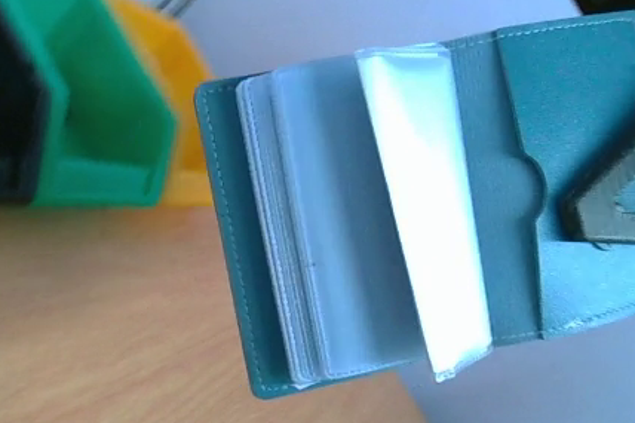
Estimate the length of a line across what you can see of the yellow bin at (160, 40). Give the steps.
Physical size: about 18.8 cm
Edges: (147, 6), (204, 206)
Size in the image = sqrt((204 - 147)^2 + (206 - 6)^2) = 208 px
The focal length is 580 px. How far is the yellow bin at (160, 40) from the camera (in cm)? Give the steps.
Distance from the camera = focal length * physical size / size in the image = 580 * 18.8 / 208 = 52.4 cm
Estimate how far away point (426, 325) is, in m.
0.161
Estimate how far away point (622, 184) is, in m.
0.185
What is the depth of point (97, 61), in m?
0.443
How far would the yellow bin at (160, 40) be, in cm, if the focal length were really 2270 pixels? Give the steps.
Distance from the camera = focal length * physical size / size in the image = 2270 * 18.8 / 208 = 205.2 cm
